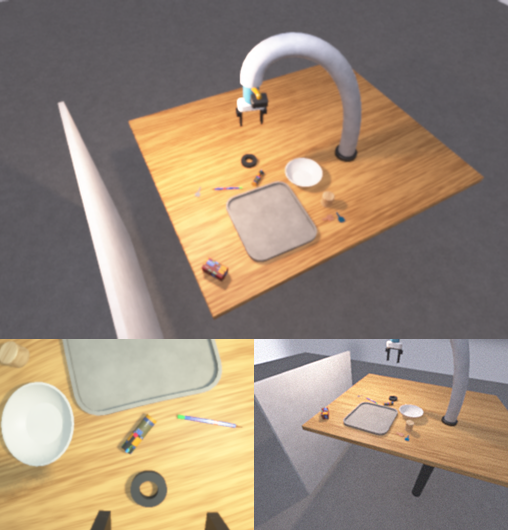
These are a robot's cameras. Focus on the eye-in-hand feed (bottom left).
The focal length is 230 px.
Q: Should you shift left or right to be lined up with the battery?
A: Left.
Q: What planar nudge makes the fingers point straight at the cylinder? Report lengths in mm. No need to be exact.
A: Left: 229 millimeters, then up: 180 millimeters.
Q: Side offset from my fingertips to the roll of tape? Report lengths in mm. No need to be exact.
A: Left: 11 millimeters.
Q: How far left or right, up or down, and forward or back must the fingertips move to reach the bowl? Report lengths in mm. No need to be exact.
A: Left: 203 millimeters, then up: 56 millimeters, then forward: 254 millimeters.
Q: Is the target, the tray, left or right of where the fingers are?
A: Left.
